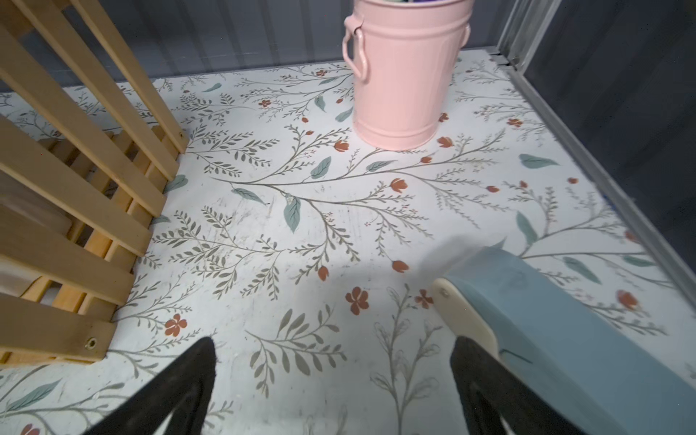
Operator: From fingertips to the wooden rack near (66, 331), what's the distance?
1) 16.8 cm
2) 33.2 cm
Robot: 1)
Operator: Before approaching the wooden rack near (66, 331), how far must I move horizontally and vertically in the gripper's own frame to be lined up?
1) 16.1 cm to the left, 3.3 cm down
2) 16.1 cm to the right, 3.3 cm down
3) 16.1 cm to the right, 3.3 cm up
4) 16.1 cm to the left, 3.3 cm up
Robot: 1)
